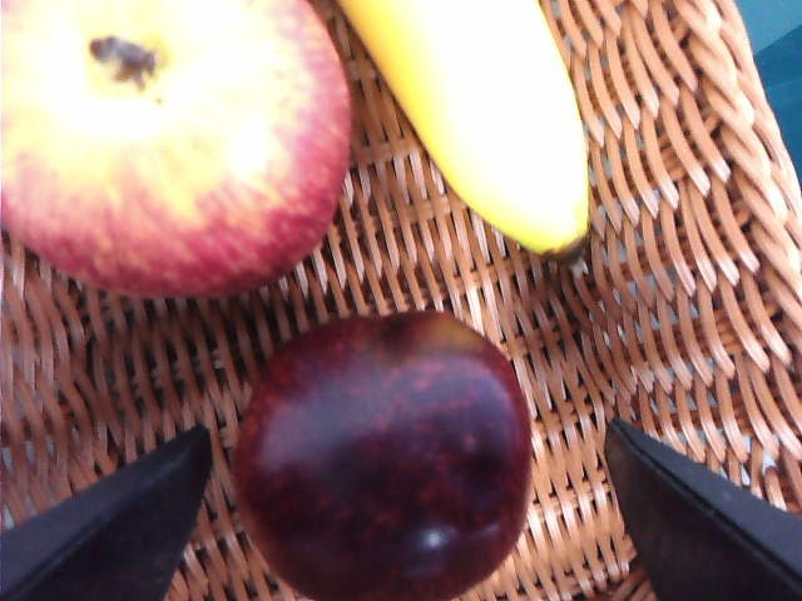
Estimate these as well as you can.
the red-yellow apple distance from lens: 9.1 cm
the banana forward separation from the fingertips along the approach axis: 3.3 cm
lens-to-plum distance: 9.9 cm
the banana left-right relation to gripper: Right
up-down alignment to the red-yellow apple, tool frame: 6.3 cm up
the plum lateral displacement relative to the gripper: 0.5 cm left
